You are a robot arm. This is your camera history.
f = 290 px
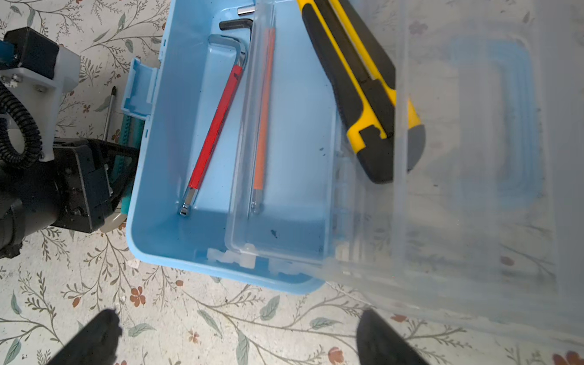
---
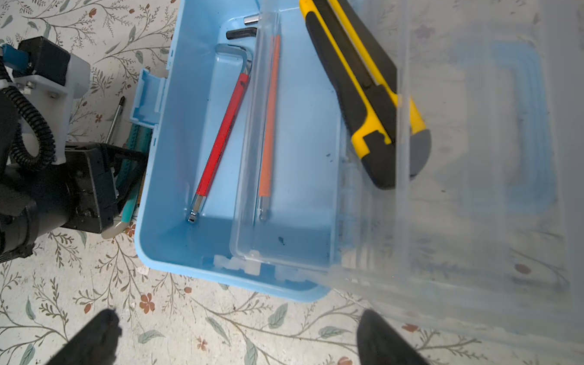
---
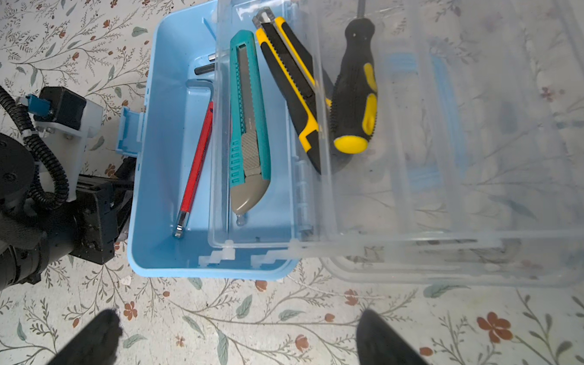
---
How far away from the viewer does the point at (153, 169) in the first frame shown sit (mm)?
Around 232 millimetres
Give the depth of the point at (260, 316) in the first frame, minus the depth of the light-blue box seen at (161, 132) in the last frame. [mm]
-51 millimetres
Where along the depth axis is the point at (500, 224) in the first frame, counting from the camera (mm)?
Around 243 millimetres
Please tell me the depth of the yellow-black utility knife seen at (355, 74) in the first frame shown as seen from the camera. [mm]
Around 184 millimetres
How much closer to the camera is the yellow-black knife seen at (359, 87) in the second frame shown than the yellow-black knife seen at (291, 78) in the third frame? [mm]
47 millimetres
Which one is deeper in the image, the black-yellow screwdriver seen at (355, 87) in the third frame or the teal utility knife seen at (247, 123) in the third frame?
The teal utility knife
